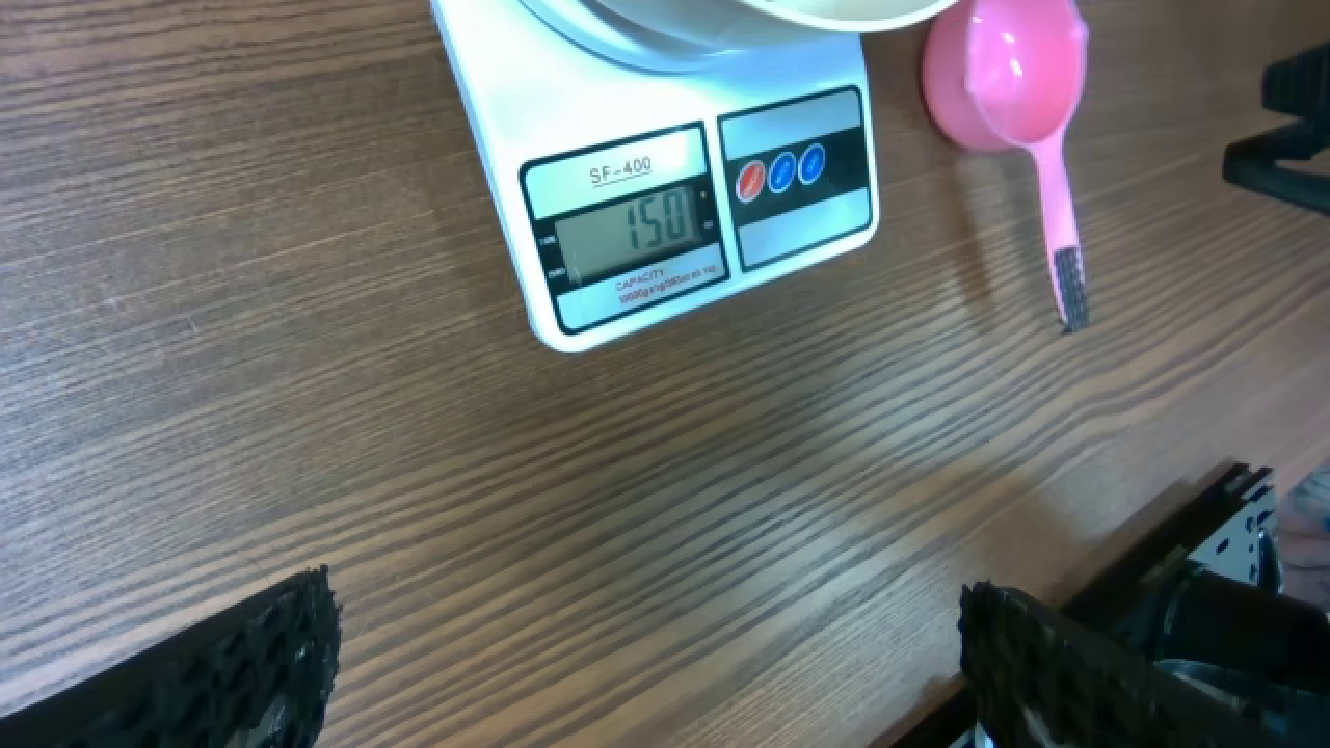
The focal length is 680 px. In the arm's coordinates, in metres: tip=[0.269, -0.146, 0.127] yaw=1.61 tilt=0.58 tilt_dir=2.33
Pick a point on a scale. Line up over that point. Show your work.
Scale: pixel (680, 167)
Where the gripper would land: (475, 444)
Offset right in the picture ≈ 0.064 m
Offset up in the picture ≈ 0.092 m
Picture right, in the arm's axes = (cos(yaw), sin(yaw)) = (cos(1.61), sin(1.61)) = (-0.039, 0.999)
Picture up, in the arm's axes = (-sin(yaw), cos(yaw)) = (-0.999, -0.039)
Move = offset right · picture right + offset up · picture up = 0.064 · (-0.039, 0.999) + 0.092 · (-0.999, -0.039) = (-0.094, 0.060) m
New position = tip + move = (0.269, -0.146) + (-0.094, 0.060) = (0.175, -0.086) m
Distance to move = √((-0.094)² + 0.060²) = 0.112 m
Already lined up (within 0.02 m)? 0.112 ≥ 0.02, so no
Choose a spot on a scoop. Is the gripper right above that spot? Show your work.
Scoop: pixel (1004, 55)
Where the gripper would land: (475, 444)
Offset right in the picture ≈ 0.235 m
Offset up in the picture ≈ 0.162 m
Picture right, in the arm's axes = (cos(yaw), sin(yaw)) = (cos(1.61), sin(1.61)) = (-0.039, 0.999)
Picture up, in the arm's axes = (-sin(yaw), cos(yaw)) = (-0.999, -0.039)
Move = offset right · picture right + offset up · picture up = 0.235 · (-0.039, 0.999) + 0.162 · (-0.999, -0.039) = (-0.171, 0.228) m
New position = tip + move = (0.269, -0.146) + (-0.171, 0.228) = (0.098, 0.082) m
Distance to move = √((-0.171)² + 0.228²) = 0.285 m
Lined up (within 0.02 m)? 0.285 ≥ 0.02, so no
